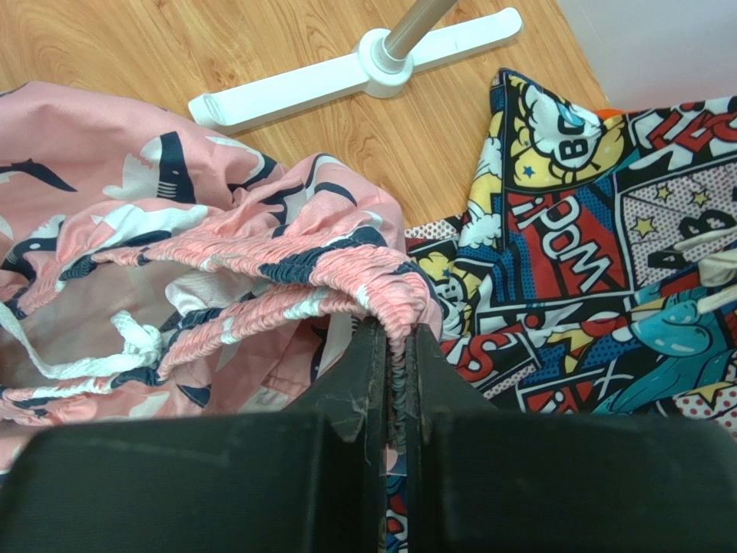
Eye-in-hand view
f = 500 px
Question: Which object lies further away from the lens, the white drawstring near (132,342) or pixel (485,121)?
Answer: pixel (485,121)

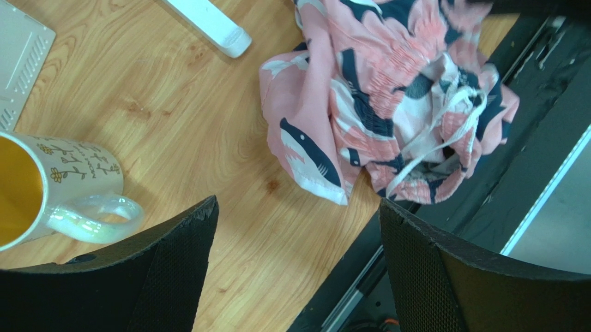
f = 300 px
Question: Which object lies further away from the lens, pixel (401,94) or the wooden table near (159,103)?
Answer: wooden table near (159,103)

